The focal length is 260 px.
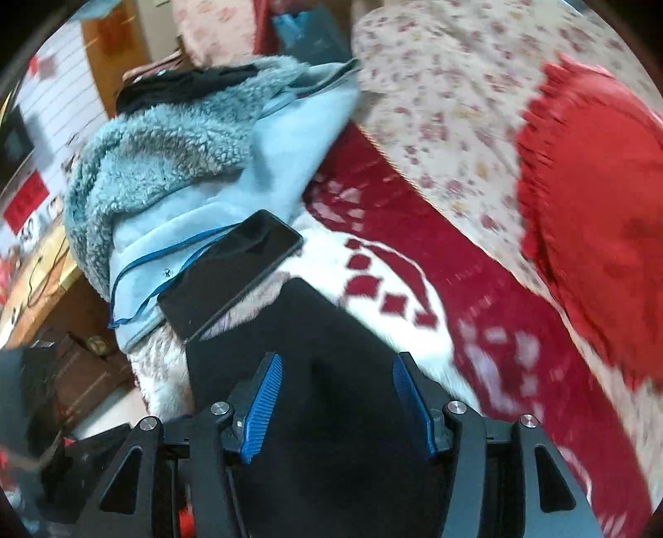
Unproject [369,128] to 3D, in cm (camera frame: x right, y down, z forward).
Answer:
(5.7, -26.6, 34.6)

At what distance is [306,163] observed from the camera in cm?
27.7

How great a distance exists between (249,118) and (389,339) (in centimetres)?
29.1

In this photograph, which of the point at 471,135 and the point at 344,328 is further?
the point at 471,135

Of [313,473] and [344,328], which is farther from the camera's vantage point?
[344,328]

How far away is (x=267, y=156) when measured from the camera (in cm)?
26.5

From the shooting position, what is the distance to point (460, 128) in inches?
12.39

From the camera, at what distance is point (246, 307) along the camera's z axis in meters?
0.22

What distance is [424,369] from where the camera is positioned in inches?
6.48

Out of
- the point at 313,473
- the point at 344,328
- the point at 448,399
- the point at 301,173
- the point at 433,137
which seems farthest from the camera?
the point at 433,137

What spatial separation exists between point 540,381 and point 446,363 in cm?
8.7

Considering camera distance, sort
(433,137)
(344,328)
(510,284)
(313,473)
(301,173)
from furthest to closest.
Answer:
1. (433,137)
2. (301,173)
3. (510,284)
4. (344,328)
5. (313,473)

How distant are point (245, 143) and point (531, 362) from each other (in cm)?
34.7

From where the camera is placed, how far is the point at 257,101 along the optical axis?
0.793ft

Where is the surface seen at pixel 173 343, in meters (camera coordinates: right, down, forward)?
(-0.157, 0.049, 0.212)

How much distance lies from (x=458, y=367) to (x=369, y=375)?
7.0 cm

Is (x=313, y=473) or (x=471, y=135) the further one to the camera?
(x=471, y=135)

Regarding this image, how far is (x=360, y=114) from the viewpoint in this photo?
348 mm

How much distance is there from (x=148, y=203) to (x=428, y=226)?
12.37 inches

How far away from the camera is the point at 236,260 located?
0.801 feet

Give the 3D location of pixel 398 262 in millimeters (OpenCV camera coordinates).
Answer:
(61, -29, 235)

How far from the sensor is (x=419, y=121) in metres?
0.36

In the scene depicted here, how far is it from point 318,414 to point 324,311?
0.220 ft
